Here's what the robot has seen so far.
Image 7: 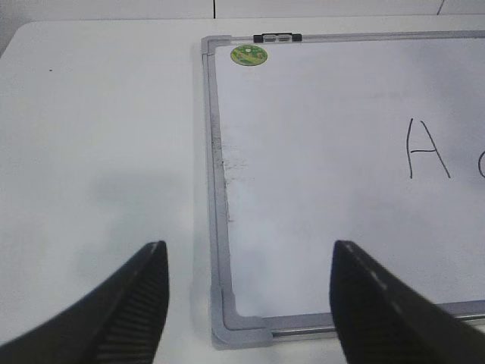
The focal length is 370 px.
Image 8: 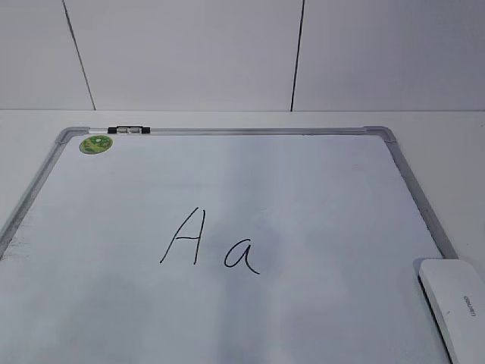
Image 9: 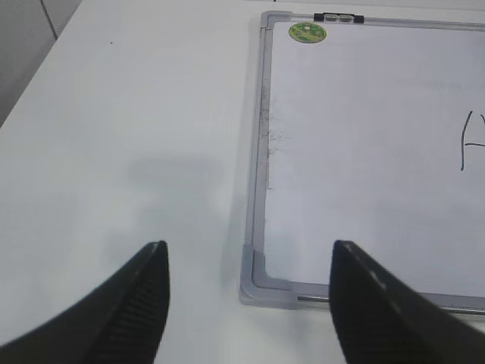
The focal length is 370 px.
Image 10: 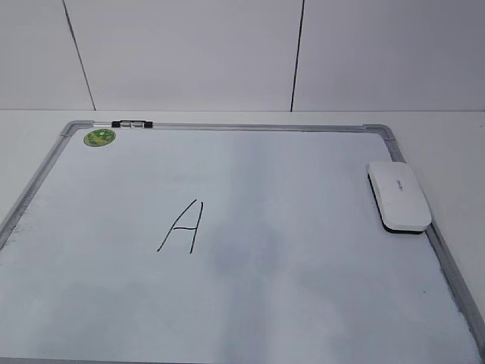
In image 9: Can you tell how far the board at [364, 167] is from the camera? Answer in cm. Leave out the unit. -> 38
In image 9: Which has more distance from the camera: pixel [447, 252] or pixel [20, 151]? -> pixel [20, 151]
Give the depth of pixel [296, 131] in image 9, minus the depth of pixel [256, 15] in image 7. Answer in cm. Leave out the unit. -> -19
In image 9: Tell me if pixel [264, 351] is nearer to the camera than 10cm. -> no
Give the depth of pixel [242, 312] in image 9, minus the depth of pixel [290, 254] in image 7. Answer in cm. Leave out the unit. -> -5
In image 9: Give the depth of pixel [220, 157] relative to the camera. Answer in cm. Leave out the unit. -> 39
